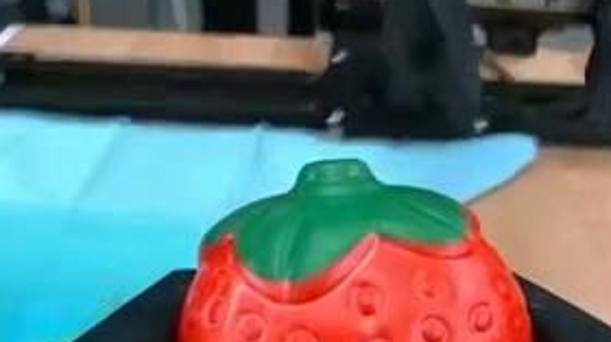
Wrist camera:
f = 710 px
Would you say point (177, 312) or point (236, 175) is farther from the camera?
Point (236, 175), by depth.
Not the pixel distance, the real one: how far is point (64, 273) from point (151, 188), in cm?
roughly 11.5 cm
point (64, 273) or point (151, 188) nearer to camera
That would be point (64, 273).
Looking at this photo, what's the depth of point (175, 208), in cm?
Roughly 46.3 cm from the viewpoint.
How far from the camera would you say point (265, 162) is, in cm?
It's about 50.4 cm away.
Could you check if point (577, 205) is closer to the camera than 100 cm? True or false?
true
How far from point (265, 162) is point (236, 175), in cm?
My estimate is 2.4 cm.
